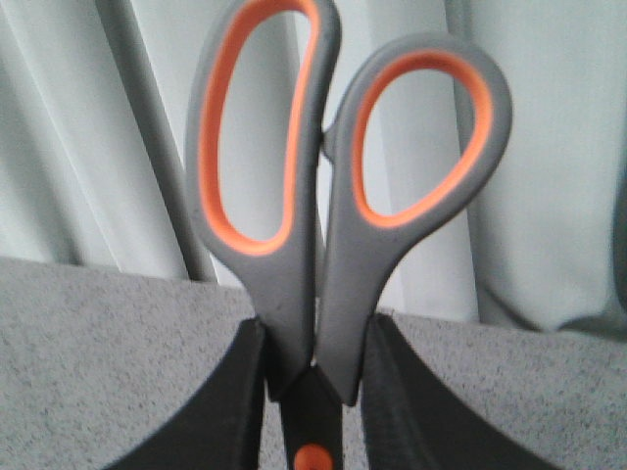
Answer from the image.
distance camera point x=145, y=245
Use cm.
48.6 cm

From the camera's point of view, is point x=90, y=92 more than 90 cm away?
no

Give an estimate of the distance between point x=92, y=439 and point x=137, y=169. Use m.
0.226 m

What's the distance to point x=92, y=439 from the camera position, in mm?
345 mm

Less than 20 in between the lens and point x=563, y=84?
yes

